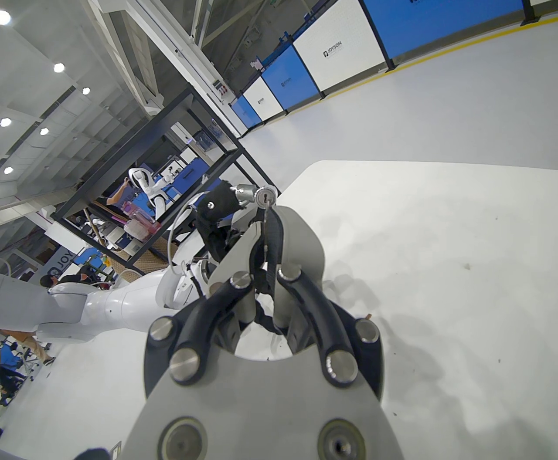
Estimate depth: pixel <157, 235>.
about 37.6 inches
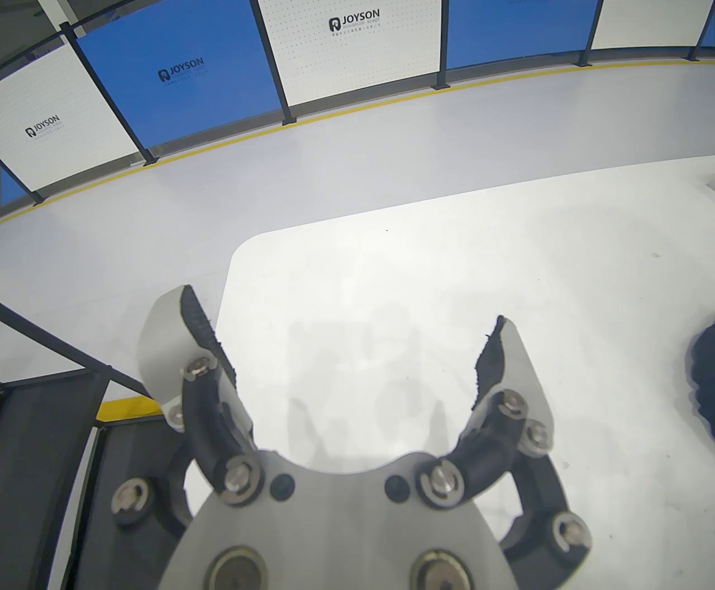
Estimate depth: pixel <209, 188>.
about 93.3 inches
